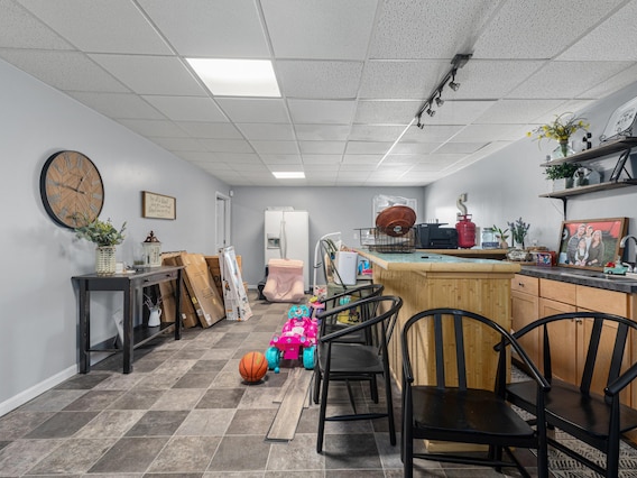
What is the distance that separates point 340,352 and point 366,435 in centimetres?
50

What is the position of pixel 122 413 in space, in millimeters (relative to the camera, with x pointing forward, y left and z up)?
(2315, 1332, -1192)

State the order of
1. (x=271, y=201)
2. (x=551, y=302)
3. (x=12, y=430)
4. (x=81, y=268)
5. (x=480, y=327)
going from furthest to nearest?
(x=271, y=201), (x=81, y=268), (x=551, y=302), (x=12, y=430), (x=480, y=327)

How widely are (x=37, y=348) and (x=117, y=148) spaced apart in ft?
6.75

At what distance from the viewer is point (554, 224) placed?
11.1ft

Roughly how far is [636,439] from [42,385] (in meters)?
4.07

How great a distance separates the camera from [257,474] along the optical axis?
5.56 ft

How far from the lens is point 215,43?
213 centimetres

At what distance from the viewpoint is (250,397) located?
8.29ft

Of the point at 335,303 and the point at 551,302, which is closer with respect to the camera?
the point at 551,302

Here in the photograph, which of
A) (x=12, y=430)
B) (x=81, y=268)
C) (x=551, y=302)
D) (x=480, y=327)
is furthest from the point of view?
(x=81, y=268)

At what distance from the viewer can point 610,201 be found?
9.00 feet

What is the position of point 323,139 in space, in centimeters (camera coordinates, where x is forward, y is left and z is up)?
(406, -7, 121)

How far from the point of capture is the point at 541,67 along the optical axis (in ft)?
7.65

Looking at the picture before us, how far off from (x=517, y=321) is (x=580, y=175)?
144 cm

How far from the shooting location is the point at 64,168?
9.31 feet

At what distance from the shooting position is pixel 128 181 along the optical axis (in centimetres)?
381

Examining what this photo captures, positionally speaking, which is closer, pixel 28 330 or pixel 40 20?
pixel 40 20

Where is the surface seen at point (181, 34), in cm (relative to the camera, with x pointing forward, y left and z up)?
(204, 83, 124)

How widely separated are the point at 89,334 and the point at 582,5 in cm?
427

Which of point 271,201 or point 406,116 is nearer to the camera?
point 406,116

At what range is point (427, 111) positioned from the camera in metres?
2.94

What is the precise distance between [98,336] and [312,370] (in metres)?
2.12
